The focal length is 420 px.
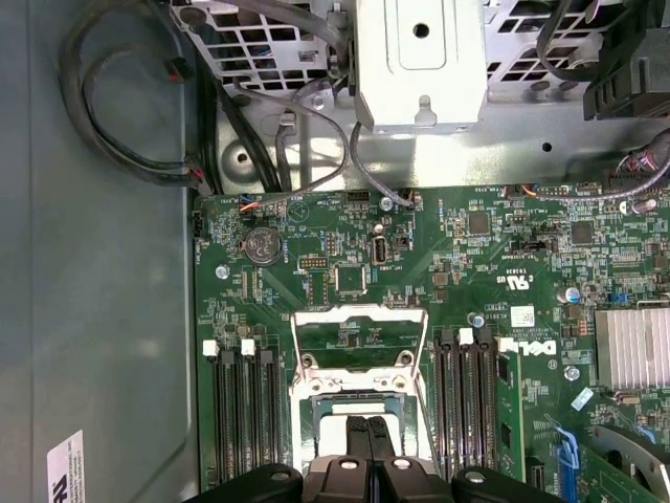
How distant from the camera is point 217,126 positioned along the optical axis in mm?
255

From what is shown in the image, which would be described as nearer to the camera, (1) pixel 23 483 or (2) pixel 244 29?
(1) pixel 23 483

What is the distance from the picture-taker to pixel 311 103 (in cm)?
25.0

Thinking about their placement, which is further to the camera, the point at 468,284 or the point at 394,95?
the point at 468,284

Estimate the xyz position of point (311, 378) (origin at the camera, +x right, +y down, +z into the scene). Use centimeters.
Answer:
(-1.2, 6.7, 22.8)

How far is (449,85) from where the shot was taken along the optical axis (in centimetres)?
15.5

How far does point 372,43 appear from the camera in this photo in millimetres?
156

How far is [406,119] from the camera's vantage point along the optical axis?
15.5 cm

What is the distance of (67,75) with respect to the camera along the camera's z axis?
13.2cm

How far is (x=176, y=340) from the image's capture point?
215mm

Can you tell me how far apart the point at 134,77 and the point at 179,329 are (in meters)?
0.124

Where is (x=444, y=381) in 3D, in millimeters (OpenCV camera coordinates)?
(61, 69, 229)

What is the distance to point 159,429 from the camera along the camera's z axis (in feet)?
0.631

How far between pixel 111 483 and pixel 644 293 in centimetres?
27.7

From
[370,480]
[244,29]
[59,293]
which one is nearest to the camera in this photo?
[370,480]

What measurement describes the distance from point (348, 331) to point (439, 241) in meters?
0.072

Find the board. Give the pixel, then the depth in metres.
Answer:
(471,262), 0.234 metres

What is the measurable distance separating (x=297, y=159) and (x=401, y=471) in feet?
0.626
